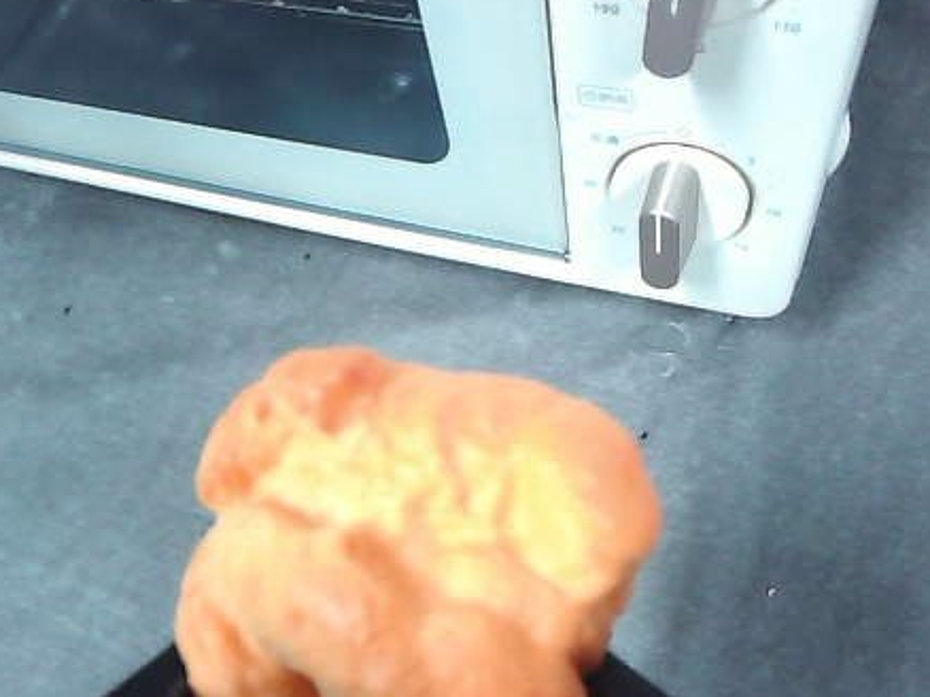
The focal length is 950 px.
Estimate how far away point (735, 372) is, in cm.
31.1
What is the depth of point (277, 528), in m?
0.100
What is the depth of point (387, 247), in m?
0.366
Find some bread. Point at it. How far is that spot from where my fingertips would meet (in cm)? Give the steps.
Where the fingertips would meet: at (385, 654), depth ≈ 12.3 cm
Bread: at (410, 576), depth ≈ 9.7 cm
Ahead = object depth − fingertip depth = 9.7 − 12.3 = -2.6 cm
Right of the fingertips ≈ 0.2 cm
Down from the fingertips ≈ -1.4 cm
Total distance = √(ahead² + right² + down²) = √((-2.6)² + 0.2² + (-1.4)²) = 3.0 cm
